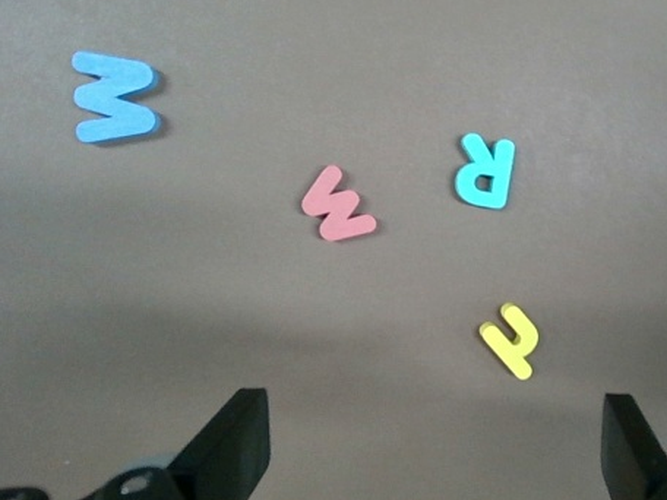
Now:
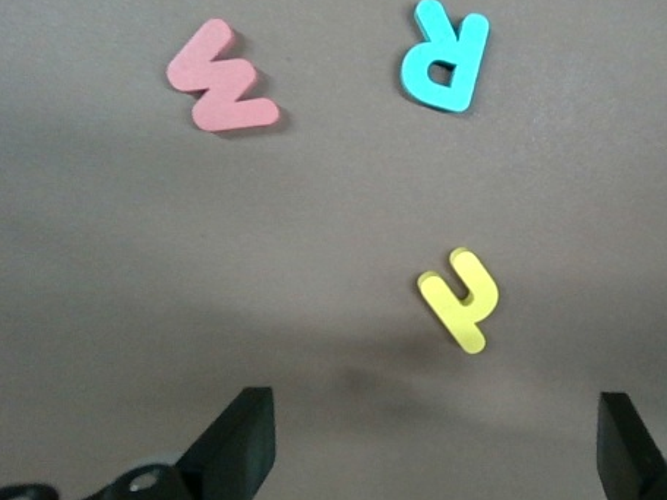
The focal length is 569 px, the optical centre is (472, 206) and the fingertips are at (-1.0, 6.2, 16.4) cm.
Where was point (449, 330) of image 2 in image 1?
[505, 363]
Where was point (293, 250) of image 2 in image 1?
[390, 316]
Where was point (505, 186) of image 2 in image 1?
[536, 255]
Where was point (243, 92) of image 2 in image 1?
[352, 212]
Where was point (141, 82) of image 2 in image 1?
[282, 211]
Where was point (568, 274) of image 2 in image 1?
[588, 314]
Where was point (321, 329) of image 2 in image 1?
[413, 371]
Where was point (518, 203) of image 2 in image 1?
[547, 267]
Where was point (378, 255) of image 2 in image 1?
[449, 314]
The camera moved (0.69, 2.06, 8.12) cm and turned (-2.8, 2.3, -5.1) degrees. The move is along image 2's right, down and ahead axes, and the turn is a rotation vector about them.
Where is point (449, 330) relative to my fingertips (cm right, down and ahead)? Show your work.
In image 1: (505, 363)
Lens distortion: small
Without the rotation = (505, 363) rotated by (2.8, -2.3, 5.1) degrees = (469, 335)
Parallax in x = 469 − 449 = 20 px
Pixels from centre = 469 − 472 = -3 px
Depth = (focal length × move right − pixels from centre × move ahead) / parallax = (569 × 0.69 − (-3) × 8.12) / 20 = (392.61 − (-24.36)) / 20 = 416.97 / 20 = 20.8 cm
Right of the camera = (x − centre x) × depth / focal length = (449 − 472) × 20.8 / 569 = -0.8 cm
Down from the camera = (y − centre y) × depth / focal length = (330 − 206) × 20.8 / 569 = 4.5 cm
From the fingertips = (right, down, depth) − fingertips = (-0.8, 4.5, 20.8) − (-1.0, 6.2, 16.4) = (0.2, -1.7, 4.4) cm
Between the fingers? no
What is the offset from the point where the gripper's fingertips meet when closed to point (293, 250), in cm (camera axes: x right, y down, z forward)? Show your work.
In image 1: (390, 316)
Lens distortion: small
Without the rotation = (390, 316) rotated by (2.8, -2.3, 5.1) degrees = (359, 279)
Parallax in x = 359 − 293 = 66 px
Pixels from centre = 359 − 472 = -113 px
Depth = (focal length × move right − pixels from centre × move ahead) / parallax = (569 × 0.69 − (-113) × 8.12) / 66 = (392.61 − (-917.56)) / 66 = 1310.17 / 66 = 19.9 cm
Right of the camera = (x − centre x) × depth / focal length = (293 − 472) × 19.9 / 569 = -6.3 cm
Down from the camera = (y − centre y) × depth / focal length = (250 − 206) × 19.9 / 569 = 1.5 cm
From the fingertips = (right, down, depth) − fingertips = (-6.3, 1.5, 19.9) − (-1.0, 6.2, 16.4) = (-5.3, -4.7, 3.5) cm
Between the fingers? no
